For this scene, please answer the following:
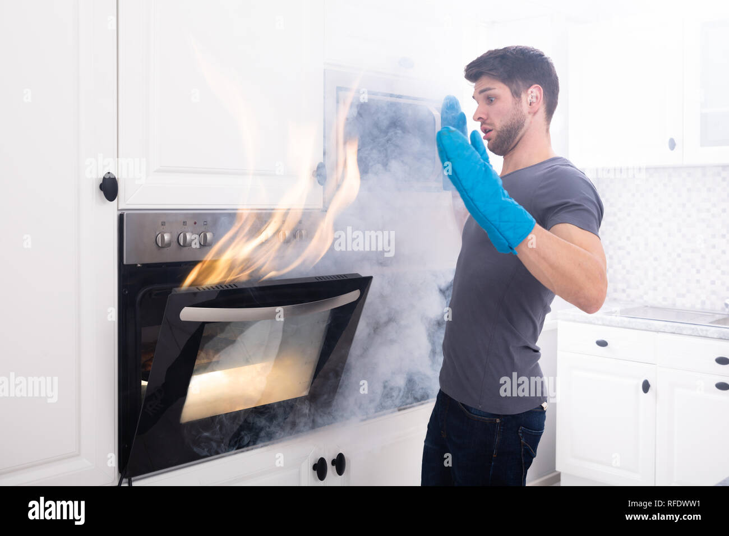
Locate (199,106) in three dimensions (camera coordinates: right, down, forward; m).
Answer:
(-0.35, -0.35, 1.28)

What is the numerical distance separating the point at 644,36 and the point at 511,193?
1.36 m

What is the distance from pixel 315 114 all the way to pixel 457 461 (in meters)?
0.89

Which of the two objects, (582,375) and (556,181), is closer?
(556,181)

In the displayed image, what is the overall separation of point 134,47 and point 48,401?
2.33 ft

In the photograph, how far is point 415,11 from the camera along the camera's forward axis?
68.1 inches

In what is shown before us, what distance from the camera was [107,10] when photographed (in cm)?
117

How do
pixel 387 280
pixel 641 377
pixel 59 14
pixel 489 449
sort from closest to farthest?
pixel 59 14, pixel 489 449, pixel 387 280, pixel 641 377

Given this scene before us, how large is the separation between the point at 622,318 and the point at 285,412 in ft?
4.62

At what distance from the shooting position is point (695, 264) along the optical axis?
249cm

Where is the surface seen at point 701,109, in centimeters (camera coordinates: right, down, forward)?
(122, -58, 218)

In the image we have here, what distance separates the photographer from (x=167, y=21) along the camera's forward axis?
123 cm

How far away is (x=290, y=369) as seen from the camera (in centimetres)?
146

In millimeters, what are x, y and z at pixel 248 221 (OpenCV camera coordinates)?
(-264, -105, 1360)

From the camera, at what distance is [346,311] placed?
4.81 feet

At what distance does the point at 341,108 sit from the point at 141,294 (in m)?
0.68

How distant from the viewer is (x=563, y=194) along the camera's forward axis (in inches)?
49.7

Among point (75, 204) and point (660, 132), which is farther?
point (660, 132)

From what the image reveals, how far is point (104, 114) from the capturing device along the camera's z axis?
117 centimetres

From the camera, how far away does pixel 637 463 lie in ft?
7.19

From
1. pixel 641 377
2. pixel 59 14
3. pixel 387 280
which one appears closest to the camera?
pixel 59 14

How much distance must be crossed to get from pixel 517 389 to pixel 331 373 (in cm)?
48

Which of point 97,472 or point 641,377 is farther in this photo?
point 641,377
